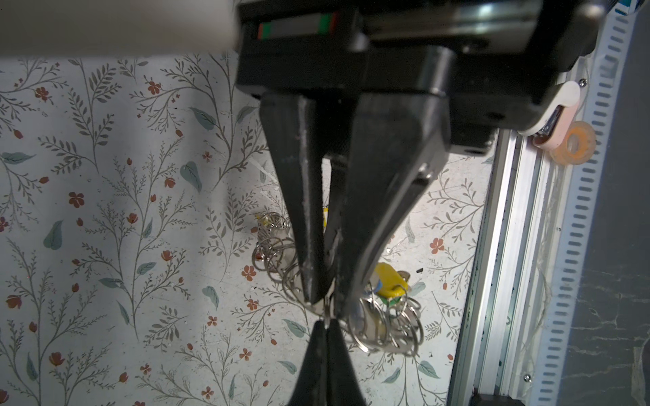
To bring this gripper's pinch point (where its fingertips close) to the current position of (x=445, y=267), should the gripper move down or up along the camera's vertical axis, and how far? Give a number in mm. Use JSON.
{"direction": "down", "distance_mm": 24}

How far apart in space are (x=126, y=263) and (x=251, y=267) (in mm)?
140

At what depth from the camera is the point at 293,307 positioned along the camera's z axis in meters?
0.276

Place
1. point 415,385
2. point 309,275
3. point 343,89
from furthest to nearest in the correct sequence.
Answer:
point 415,385 → point 309,275 → point 343,89

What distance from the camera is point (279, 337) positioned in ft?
0.907

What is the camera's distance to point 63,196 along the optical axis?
0.824 ft

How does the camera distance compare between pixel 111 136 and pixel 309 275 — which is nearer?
pixel 309 275

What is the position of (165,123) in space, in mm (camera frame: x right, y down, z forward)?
(-178, -83, 254)

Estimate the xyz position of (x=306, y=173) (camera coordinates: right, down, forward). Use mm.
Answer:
(-7, -10, 81)

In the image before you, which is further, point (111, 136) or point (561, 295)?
point (561, 295)

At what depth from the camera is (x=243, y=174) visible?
263mm

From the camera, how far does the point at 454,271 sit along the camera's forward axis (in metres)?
0.287

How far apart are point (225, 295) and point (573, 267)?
1.447 ft

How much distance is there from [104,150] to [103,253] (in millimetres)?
108

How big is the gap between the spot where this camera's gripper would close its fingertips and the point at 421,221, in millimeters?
223

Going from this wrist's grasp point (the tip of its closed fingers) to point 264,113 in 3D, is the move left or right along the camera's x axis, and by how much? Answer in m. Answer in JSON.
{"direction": "left", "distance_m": 0.021}

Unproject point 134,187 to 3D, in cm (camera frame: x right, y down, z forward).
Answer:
(-21.3, -1.6, 25.6)

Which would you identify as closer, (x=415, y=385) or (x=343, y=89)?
(x=343, y=89)

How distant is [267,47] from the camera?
0.079 meters

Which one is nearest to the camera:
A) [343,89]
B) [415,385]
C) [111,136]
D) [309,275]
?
[343,89]

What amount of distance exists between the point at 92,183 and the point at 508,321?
52.4 centimetres

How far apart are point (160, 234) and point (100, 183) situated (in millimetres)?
83

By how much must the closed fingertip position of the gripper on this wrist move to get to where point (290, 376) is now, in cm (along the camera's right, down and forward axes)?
(-4.2, 14.8, 18.6)

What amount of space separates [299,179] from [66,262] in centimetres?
33.7

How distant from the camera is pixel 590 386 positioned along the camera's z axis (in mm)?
305

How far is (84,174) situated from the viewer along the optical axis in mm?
251

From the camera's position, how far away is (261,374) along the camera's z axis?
0.912 feet
